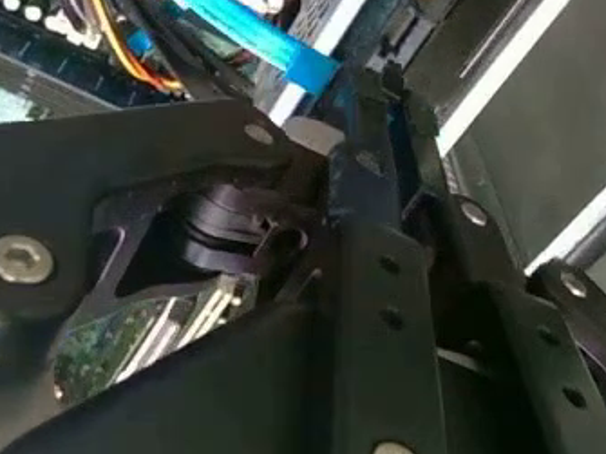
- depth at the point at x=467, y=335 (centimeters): 10.4
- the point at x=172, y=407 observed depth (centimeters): 6.9
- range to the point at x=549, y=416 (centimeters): 8.0
